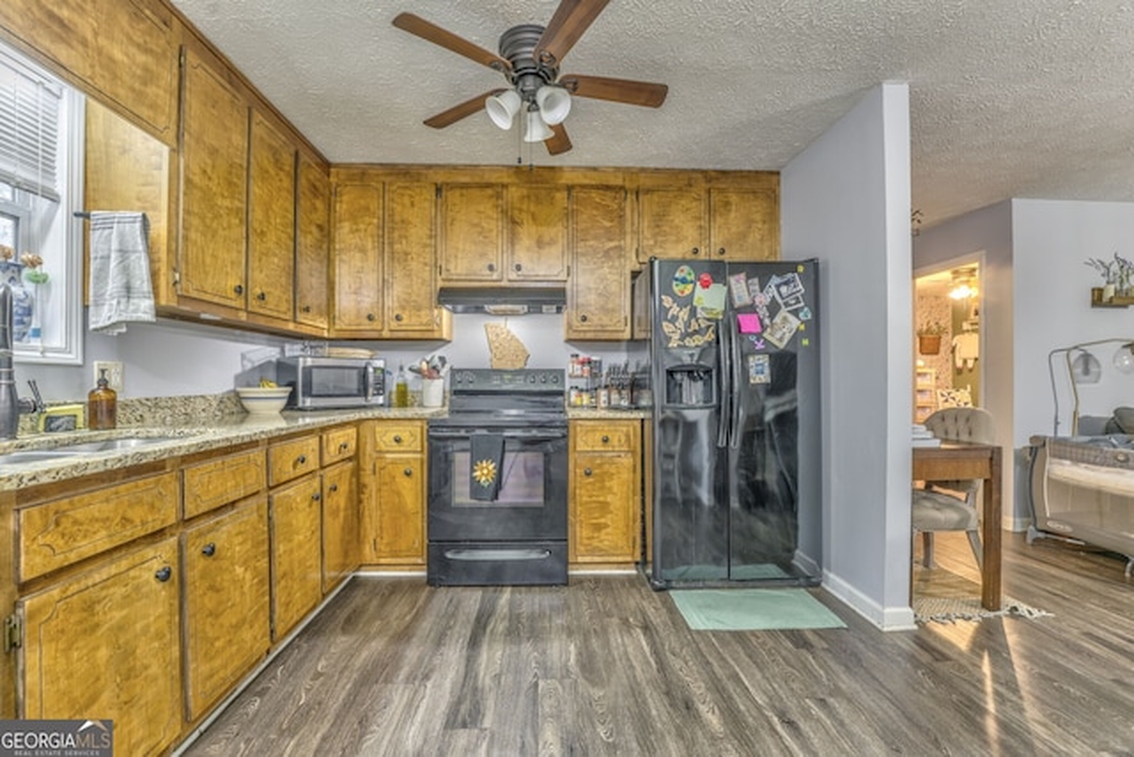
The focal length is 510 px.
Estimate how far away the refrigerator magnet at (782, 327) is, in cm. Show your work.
Edge pixels: (792, 314), (771, 344)
Real span ≈ 19.3 cm
Apparent span = √((792 − 771)² + (344 − 314)²) = 37 px
Depth = focal length × real span ÷ apparent span = 510 × 19.3 ÷ 37 = 266.0 cm
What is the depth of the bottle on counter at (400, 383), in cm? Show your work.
Edge pixels: (401, 363), (401, 408)
Real span ≈ 29.6 cm
Apparent span = 408 − 363 = 45 px
Depth = focal length × real span ÷ apparent span = 510 × 29.6 ÷ 45 = 335.5 cm
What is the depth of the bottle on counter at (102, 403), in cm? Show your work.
Edge pixels: (102, 369), (102, 430)
Real span ≈ 21.2 cm
Apparent span = 430 − 369 = 61 px
Depth = focal length × real span ÷ apparent span = 510 × 21.2 ÷ 61 = 177.2 cm
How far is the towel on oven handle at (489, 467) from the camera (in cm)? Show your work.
Edge pixels: (486, 432), (486, 502)
Real span ≈ 37.3 cm
Apparent span = 502 − 432 = 70 px
Depth = focal length × real span ÷ apparent span = 510 × 37.3 ÷ 70 = 271.8 cm
